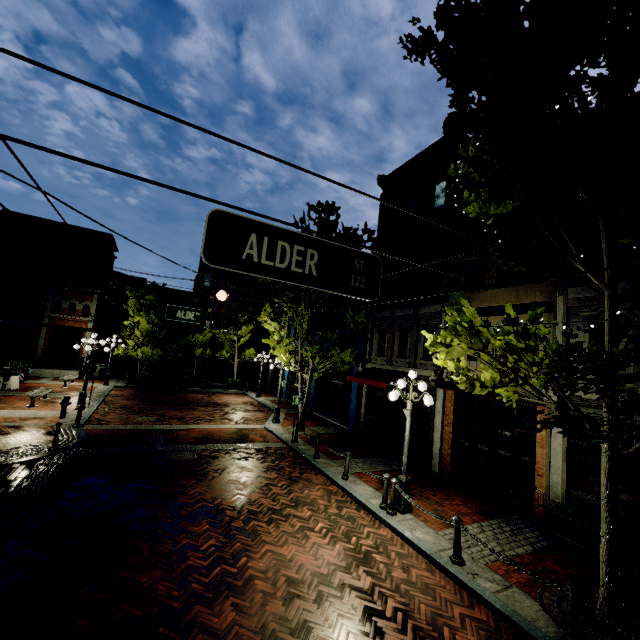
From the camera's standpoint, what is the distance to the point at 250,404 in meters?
22.8

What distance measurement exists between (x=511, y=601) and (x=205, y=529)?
5927 millimetres

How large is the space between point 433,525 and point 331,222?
1244 centimetres

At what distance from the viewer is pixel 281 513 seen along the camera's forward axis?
792cm

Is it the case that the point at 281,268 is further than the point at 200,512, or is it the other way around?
the point at 200,512

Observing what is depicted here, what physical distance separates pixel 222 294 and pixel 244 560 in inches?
205

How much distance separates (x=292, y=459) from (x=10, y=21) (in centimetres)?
12743

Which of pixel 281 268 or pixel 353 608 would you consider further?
pixel 353 608

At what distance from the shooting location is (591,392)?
4039 mm

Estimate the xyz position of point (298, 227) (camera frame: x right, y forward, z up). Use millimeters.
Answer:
(-195, 2906, 840)

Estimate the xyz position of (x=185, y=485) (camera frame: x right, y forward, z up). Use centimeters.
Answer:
(-373, 887, -459)

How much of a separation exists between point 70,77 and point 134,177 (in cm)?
72

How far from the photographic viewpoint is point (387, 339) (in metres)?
16.3

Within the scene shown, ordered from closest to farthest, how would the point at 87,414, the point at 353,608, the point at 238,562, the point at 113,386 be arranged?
1. the point at 353,608
2. the point at 238,562
3. the point at 87,414
4. the point at 113,386

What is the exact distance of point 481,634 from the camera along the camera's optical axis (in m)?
4.91

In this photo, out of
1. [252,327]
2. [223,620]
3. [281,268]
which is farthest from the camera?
[252,327]

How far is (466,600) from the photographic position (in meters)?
5.61

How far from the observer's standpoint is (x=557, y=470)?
878 centimetres

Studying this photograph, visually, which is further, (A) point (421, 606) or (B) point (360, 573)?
(B) point (360, 573)

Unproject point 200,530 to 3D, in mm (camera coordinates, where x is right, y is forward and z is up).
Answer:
(-2547, 6820, -4486)

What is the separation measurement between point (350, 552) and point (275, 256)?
21.9 feet

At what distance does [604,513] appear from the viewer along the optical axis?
5344 millimetres

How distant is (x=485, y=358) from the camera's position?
6227 mm
